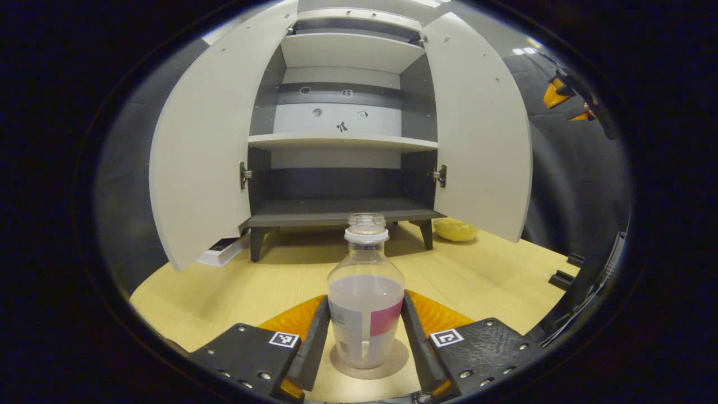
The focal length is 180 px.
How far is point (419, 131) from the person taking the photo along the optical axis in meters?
0.529

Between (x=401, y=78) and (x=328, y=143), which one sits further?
(x=401, y=78)

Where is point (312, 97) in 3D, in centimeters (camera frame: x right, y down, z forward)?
(-17.6, -48.0, 56.3)

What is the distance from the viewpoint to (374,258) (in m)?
0.122

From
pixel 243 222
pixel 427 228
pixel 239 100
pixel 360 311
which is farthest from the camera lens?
pixel 427 228

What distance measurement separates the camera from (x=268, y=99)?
433 mm

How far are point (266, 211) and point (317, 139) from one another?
0.841 ft

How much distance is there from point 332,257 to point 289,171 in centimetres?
36.1

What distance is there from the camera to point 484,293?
0.979 feet

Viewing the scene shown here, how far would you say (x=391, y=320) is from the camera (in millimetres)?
115

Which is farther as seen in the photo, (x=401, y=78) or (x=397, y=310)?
(x=401, y=78)

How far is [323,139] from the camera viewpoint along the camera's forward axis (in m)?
0.379

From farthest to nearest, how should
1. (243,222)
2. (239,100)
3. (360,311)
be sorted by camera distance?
(243,222) > (239,100) > (360,311)

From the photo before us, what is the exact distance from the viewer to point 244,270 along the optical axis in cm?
38.6

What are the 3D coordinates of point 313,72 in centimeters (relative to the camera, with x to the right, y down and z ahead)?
(-18.0, -62.3, 52.5)

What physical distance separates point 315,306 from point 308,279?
30.1 cm

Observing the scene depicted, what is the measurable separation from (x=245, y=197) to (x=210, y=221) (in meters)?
0.160

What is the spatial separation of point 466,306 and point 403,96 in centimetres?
82.5

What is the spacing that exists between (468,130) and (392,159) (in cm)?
37.8

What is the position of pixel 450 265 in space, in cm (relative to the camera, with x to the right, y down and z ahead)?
(27.0, 19.4, 44.4)

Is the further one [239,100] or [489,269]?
[489,269]

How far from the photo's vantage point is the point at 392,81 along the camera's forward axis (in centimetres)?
60.2

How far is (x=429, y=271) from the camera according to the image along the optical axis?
42.4 cm
